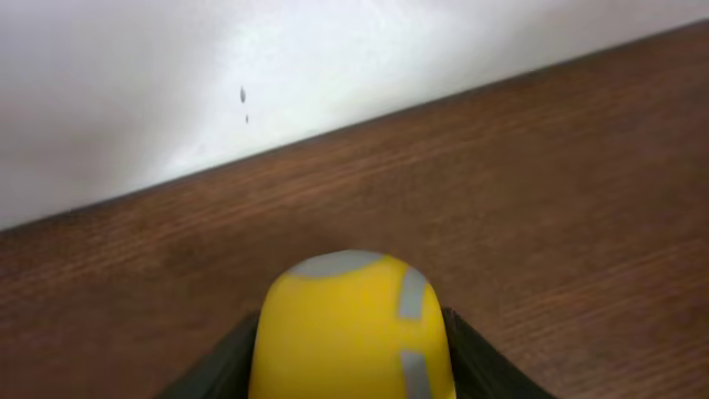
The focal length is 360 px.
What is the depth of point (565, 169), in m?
0.15
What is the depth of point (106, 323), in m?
0.13
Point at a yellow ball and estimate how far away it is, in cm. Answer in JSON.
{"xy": [350, 334], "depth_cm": 7.4}
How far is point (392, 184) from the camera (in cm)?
14.8
